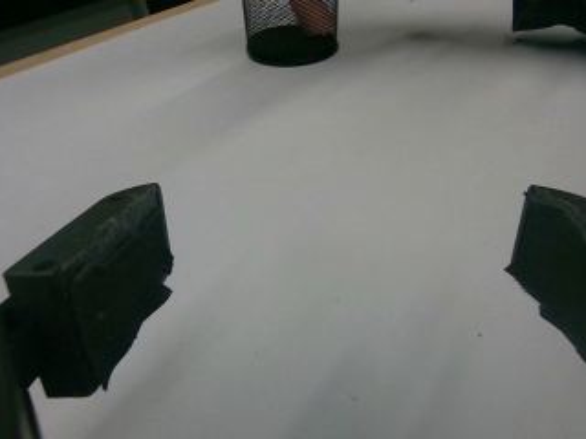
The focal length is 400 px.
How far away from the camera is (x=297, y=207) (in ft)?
0.677

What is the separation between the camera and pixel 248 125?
0.894 ft

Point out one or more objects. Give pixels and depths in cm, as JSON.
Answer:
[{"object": "distant cup", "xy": [290, 32], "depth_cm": 35.0}]

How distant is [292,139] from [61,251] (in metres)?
0.198

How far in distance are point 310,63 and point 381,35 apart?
0.097m

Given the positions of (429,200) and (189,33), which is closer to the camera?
(429,200)

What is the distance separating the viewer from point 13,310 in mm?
66

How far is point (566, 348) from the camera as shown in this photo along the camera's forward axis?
13.7 centimetres

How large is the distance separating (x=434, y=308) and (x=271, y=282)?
6.8cm

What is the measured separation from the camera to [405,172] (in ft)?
0.724

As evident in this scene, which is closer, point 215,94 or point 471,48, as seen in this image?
point 215,94

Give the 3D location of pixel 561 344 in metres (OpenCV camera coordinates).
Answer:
(0.098, 0.046, 0.138)

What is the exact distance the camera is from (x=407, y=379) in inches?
5.30

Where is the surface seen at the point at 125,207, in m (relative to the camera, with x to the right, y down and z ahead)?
(-0.034, -0.002, 0.083)

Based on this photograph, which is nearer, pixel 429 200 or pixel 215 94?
pixel 429 200

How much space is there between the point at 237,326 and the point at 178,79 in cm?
25.2

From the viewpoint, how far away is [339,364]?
141 mm

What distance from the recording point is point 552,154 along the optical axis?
8.79 inches
